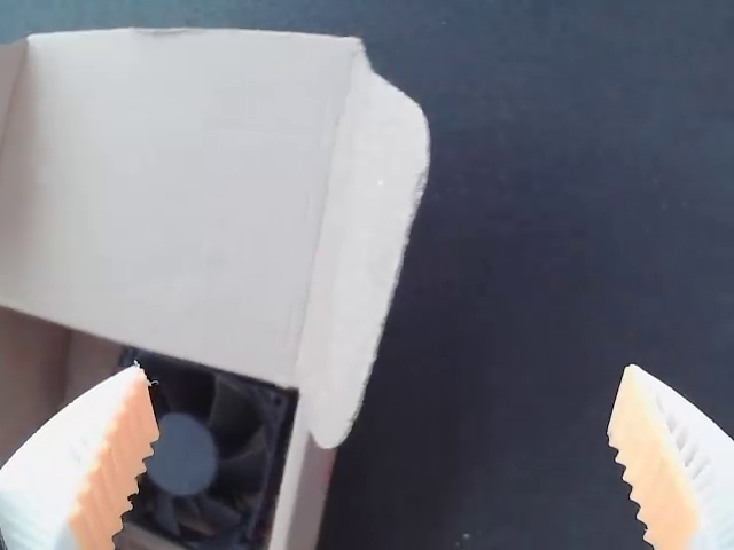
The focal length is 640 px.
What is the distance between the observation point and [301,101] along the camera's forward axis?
0.210 metres

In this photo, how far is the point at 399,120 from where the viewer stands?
5.85 inches

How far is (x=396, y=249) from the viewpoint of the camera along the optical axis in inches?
5.69

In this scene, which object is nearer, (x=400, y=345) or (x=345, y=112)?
(x=345, y=112)

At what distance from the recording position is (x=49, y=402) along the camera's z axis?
31.7 cm

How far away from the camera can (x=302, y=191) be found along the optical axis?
0.215m

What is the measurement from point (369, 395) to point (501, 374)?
6.8 cm

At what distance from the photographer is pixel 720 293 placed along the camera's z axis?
305 mm

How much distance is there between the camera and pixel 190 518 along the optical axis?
29.1 centimetres

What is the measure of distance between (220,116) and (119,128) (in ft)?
0.146

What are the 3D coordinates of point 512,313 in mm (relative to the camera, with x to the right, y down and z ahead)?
(69, 13, 316)

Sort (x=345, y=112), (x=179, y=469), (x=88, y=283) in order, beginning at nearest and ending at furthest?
1. (x=345, y=112)
2. (x=88, y=283)
3. (x=179, y=469)

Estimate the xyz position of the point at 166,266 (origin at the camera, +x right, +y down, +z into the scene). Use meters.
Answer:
(-0.078, -0.008, 0.226)

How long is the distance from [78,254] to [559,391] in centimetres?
23.7

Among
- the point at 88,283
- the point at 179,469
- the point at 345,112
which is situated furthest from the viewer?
the point at 179,469

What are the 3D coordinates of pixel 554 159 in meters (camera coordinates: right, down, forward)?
(0.097, -0.070, 0.325)

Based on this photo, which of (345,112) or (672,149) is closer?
(345,112)

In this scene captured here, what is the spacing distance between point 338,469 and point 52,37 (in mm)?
255

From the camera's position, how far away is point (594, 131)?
1.067 feet

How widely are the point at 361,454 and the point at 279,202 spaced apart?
15.2 centimetres

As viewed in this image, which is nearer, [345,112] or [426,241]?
[345,112]

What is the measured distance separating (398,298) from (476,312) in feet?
0.132

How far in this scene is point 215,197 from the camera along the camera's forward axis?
0.219 metres
